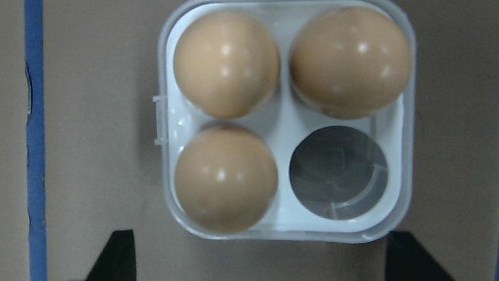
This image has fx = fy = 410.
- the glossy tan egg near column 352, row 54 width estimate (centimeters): 4.2
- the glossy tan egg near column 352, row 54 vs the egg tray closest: glossy tan egg
